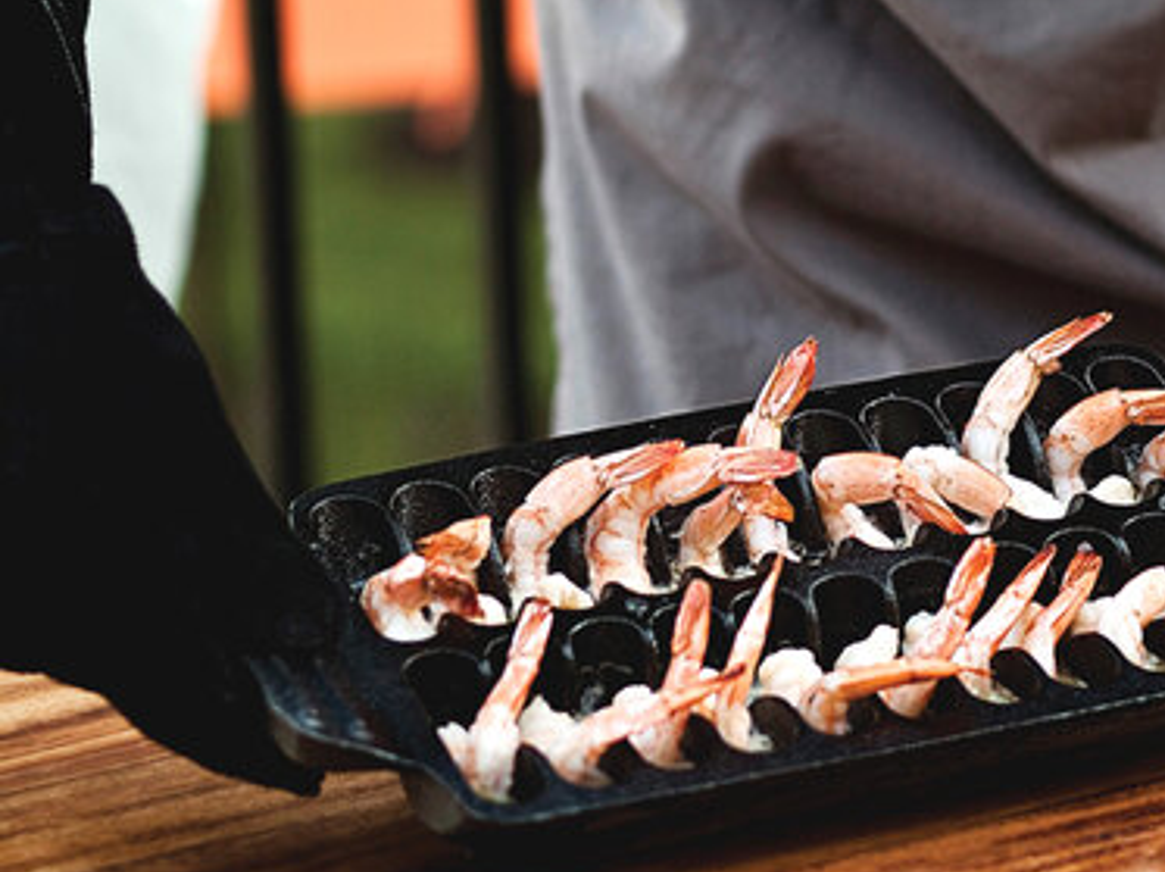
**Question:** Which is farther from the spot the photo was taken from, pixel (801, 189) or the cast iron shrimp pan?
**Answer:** pixel (801, 189)

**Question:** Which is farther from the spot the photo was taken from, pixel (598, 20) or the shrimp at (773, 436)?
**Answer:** pixel (598, 20)

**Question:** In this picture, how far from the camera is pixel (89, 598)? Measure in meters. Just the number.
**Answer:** 0.957

